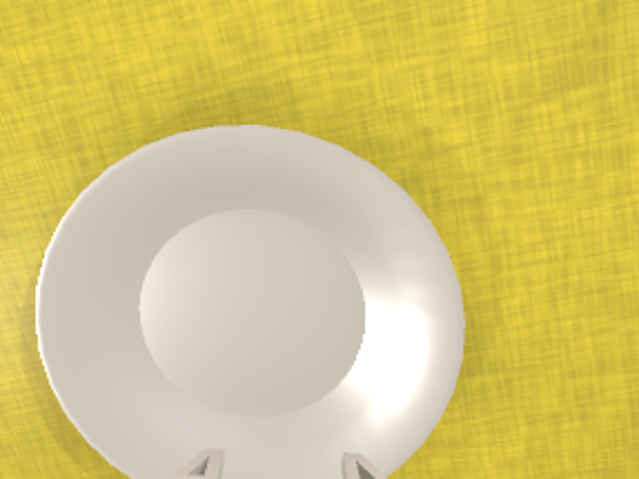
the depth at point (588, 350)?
I'd estimate 290 millimetres.
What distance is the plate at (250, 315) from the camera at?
Roughly 281 millimetres from the viewpoint.
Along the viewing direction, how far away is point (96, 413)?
Around 280 millimetres.
